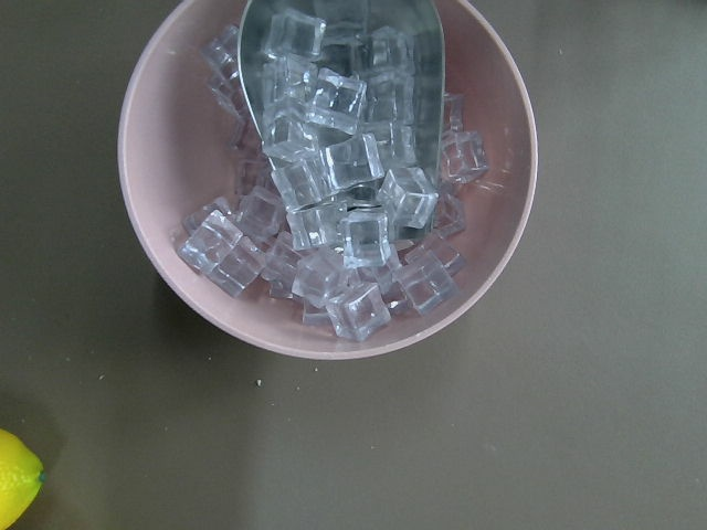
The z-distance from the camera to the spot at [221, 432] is 32.8cm.
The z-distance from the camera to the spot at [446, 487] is 33.6cm.
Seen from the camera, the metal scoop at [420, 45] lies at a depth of 25.2cm.
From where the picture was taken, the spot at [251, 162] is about 31.4cm away.
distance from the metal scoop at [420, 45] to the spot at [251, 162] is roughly 12.3cm
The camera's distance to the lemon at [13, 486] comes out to 27.5cm.
